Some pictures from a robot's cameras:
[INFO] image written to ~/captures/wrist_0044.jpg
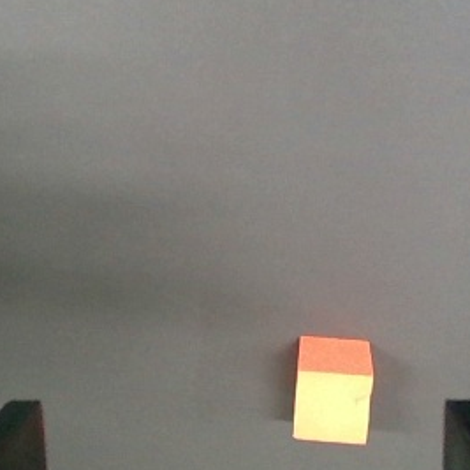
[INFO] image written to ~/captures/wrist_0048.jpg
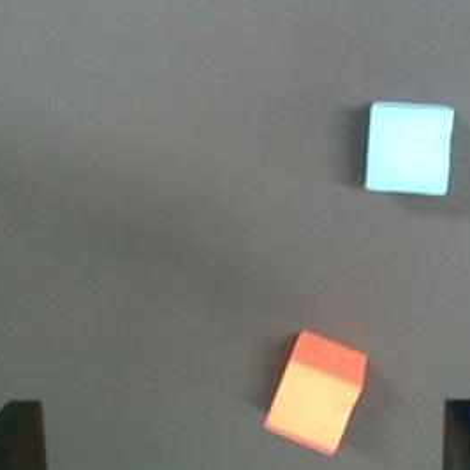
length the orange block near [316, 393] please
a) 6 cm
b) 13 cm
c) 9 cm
c)
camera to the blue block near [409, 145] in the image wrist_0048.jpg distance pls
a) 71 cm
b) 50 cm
b)
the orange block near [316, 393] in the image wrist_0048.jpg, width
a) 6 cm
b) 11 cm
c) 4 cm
a)
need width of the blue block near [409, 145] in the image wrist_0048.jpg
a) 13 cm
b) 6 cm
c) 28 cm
b)
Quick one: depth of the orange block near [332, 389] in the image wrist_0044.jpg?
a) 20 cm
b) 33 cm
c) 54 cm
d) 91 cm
c)
